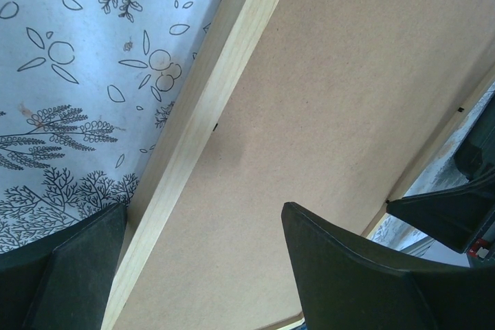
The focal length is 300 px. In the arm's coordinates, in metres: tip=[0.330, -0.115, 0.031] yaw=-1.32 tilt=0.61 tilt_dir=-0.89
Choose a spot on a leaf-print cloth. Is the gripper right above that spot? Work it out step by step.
Leaf-print cloth: pixel (50, 77)
Spot straight below the gripper: (189, 187)
Gap right in the picture ≈ -0.050 m
Gap up in the picture ≈ 0.068 m
Picture right, in the arm's axes = (cos(yaw), sin(yaw)) = (cos(-1.32), sin(-1.32)) = (0.248, -0.969)
Picture up, in the arm's axes = (-sin(yaw), cos(yaw)) = (0.969, 0.248)
Move = gap right × picture right + gap up × picture up = -0.050 × (0.248, -0.969) + 0.068 × (0.969, 0.248) = (0.053, 0.065) m
New position = tip + move = (0.330, -0.115) + (0.053, 0.065) = (0.383, -0.050) m
Distance to move = √(0.053² + 0.065²) = 0.084 m
Lined up (within 0.02 m)? 0.084 ≥ 0.02, so no
